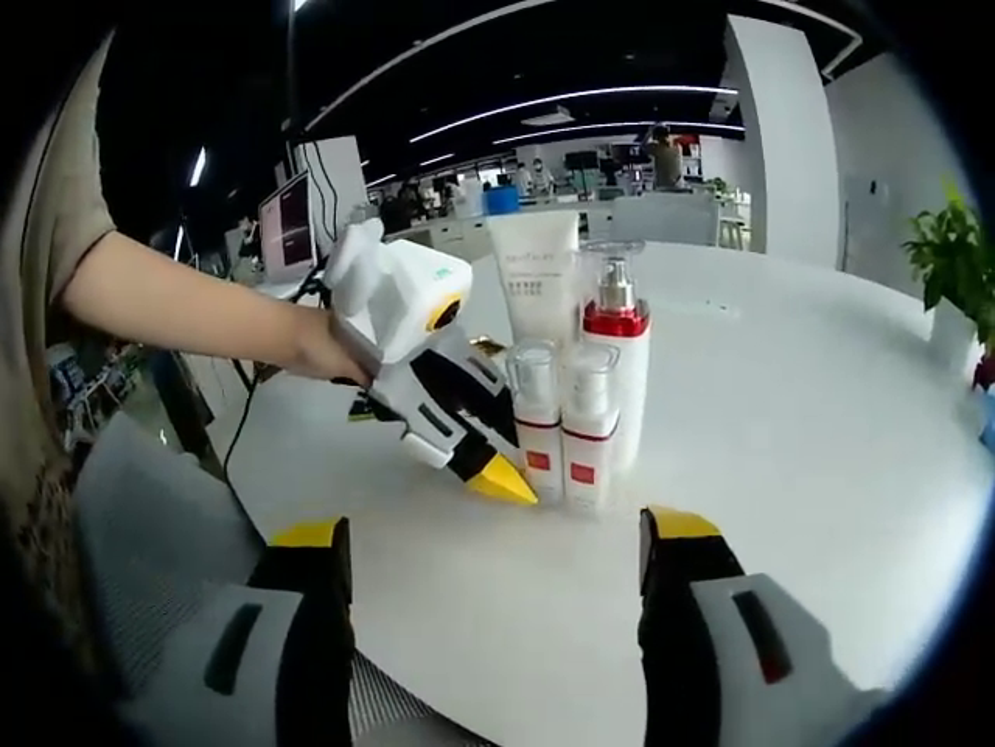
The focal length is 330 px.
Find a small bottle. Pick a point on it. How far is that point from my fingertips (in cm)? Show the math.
Where the fingertips would meet: at (522, 505), depth ~ 12.8 cm
Small bottle: at (534, 357), depth ~ 16.9 cm
Forward = object depth - fingertip depth = 16.9 - 12.8 = 4.1 cm
Right of the fingertips ~ 0.9 cm
Down from the fingertips ~ -6.3 cm
Total distance = sqrt(forward**2 + right**2 + down**2) = sqrt(4.1**2 + 0.9**2 + (-6.3)**2) = 7.6 cm
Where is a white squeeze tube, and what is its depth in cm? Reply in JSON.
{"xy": [534, 241], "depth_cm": 18.4}
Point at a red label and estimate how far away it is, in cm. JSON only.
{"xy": [582, 473], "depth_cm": 18.2}
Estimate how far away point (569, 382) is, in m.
0.16
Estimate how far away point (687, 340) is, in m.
0.38
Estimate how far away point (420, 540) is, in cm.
21.0
